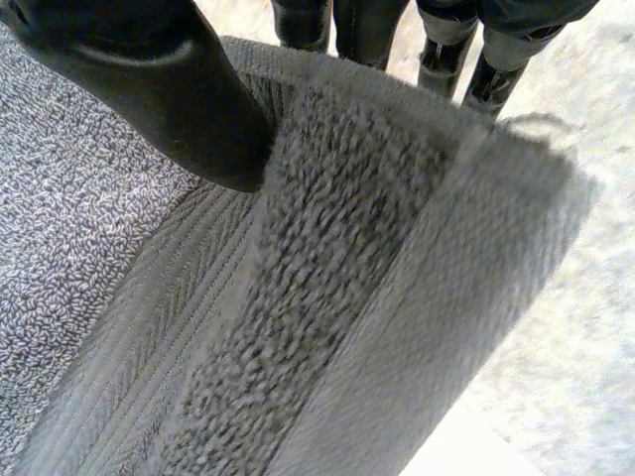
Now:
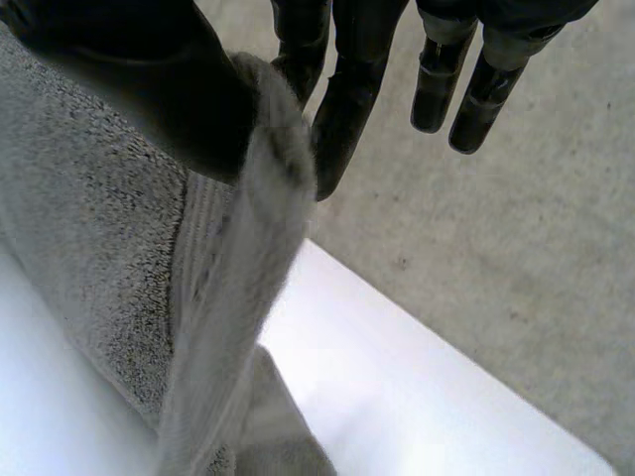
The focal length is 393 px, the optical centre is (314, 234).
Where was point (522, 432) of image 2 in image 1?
[476, 459]
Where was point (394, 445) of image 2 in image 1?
out of view
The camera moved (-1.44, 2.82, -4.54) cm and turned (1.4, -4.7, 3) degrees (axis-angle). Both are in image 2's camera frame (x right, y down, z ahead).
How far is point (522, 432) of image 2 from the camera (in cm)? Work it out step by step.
Same point in image 1: (476, 459)
Lens distortion: small
With the camera's turn undone = (476, 459) rotated by (-1.4, 4.7, -3) degrees = (531, 471)
Shift in y = 471 - 432 = 39 px
Pixels from centre = 471 - 234 = 237 px
Depth = (focal length × move down - pixels from centre × move ahead) / shift = (393 × 2.82 - 237 × (-4.54)) / 39 = (1108.26 - (-1075.98)) / 39 = 2184.24 / 39 = 56.0 cm
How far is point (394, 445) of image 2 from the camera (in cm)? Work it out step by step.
Same point in image 1: out of view, so can't triangulate
Depth by eye ≈ 44.7 cm
